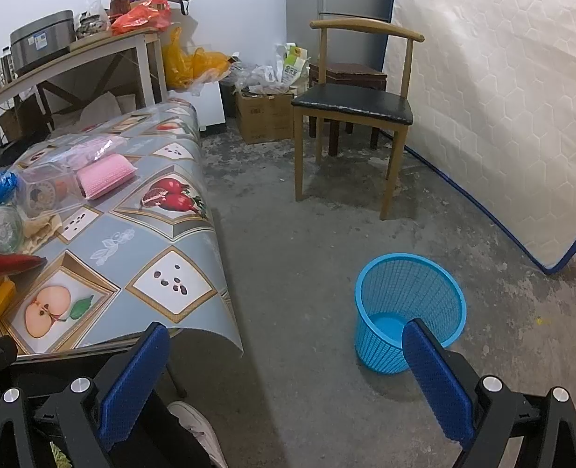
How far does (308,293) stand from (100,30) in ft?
3.989

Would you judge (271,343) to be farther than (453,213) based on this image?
No

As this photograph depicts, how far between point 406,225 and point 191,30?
1.958 metres

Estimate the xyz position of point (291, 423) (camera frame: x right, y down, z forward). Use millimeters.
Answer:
(8, 423, 544)

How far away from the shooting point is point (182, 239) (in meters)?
0.281

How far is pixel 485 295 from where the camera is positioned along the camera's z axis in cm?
78.3

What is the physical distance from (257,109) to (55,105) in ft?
4.865

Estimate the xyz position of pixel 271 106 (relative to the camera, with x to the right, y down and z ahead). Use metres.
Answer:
(-0.087, -0.685, 1.441)

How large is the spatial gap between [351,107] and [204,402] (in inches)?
36.99

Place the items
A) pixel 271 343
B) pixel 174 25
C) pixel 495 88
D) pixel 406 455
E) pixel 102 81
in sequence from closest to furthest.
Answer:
1. pixel 406 455
2. pixel 271 343
3. pixel 495 88
4. pixel 102 81
5. pixel 174 25

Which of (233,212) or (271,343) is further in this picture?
(233,212)

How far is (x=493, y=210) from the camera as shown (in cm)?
106.4

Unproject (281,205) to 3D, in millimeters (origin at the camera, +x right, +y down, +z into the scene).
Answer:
(-27, -111, 1132)

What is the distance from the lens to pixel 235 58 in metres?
1.770

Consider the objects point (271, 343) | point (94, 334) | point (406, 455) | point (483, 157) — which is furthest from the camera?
point (483, 157)

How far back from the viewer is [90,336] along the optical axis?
0.616ft

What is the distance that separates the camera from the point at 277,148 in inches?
59.64

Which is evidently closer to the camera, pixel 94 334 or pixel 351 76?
pixel 94 334

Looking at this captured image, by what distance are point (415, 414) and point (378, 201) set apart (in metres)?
0.840

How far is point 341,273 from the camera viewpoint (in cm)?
87.4

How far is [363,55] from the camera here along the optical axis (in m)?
1.527

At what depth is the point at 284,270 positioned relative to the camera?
88.2 centimetres

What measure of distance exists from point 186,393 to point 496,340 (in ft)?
2.904
